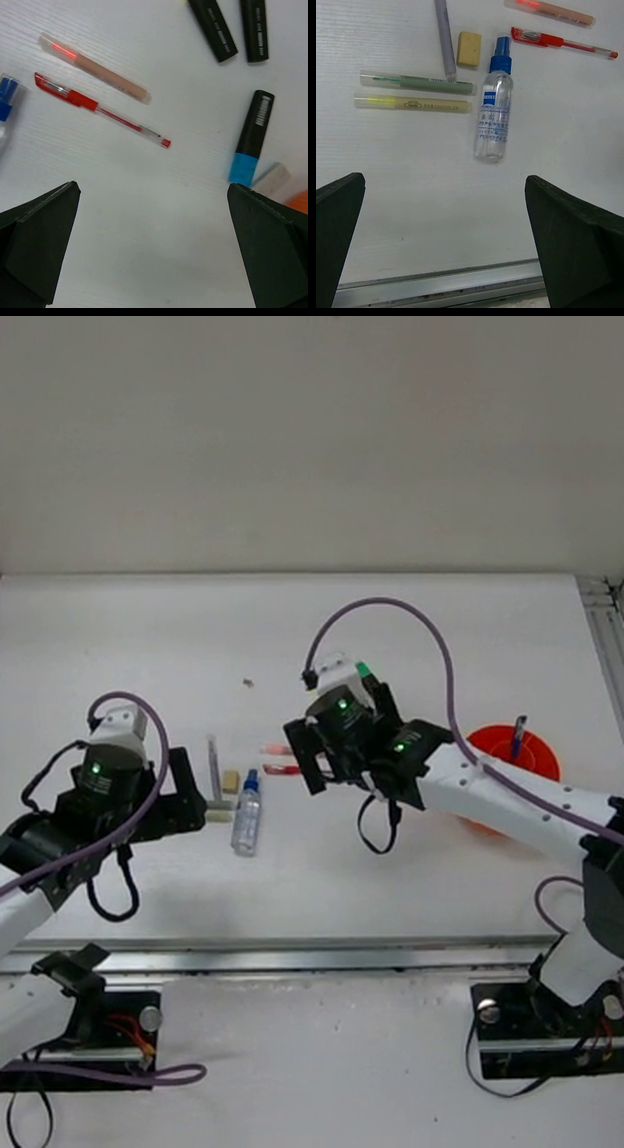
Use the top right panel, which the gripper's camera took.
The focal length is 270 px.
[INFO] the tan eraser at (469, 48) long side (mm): 36
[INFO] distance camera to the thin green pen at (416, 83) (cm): 26.6
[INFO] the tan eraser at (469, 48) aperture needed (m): 0.023
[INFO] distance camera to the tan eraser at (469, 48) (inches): 10.8
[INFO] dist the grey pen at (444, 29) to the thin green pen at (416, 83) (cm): 6.4
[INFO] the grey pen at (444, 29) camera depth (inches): 10.6
